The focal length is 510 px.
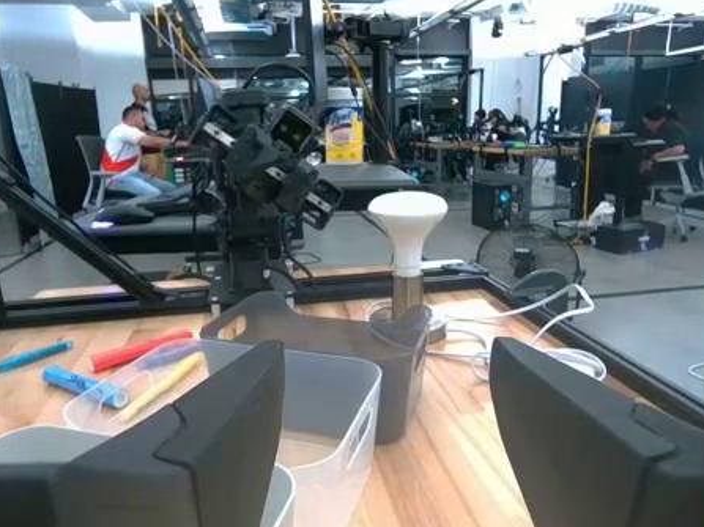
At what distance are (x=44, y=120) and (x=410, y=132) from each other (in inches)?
145.32

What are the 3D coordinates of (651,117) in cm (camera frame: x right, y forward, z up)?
(262.8, 450.6, 128.6)

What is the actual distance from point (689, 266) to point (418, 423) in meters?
4.17

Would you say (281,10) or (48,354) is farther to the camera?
(281,10)

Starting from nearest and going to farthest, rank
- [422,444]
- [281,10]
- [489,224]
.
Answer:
[422,444] → [281,10] → [489,224]

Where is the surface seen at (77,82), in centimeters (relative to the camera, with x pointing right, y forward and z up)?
(-280.7, 514.7, 185.3)

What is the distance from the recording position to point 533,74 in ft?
17.11

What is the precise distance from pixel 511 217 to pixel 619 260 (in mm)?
1299

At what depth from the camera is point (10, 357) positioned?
60.0cm

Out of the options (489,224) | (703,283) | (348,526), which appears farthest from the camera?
(489,224)

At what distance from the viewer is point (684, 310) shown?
298.7 centimetres

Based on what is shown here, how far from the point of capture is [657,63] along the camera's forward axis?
15.941 feet

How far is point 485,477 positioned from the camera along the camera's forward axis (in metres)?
0.39

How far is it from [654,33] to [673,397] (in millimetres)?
5619

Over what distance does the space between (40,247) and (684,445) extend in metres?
5.62

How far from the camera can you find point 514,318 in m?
0.69

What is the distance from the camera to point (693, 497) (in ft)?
0.18

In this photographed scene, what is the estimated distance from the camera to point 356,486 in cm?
35.3

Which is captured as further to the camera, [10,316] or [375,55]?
[375,55]

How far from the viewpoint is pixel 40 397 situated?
51.0 centimetres

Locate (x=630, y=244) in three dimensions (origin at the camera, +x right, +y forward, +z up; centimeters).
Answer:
(226.3, 415.5, 15.2)

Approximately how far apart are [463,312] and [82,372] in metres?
0.49
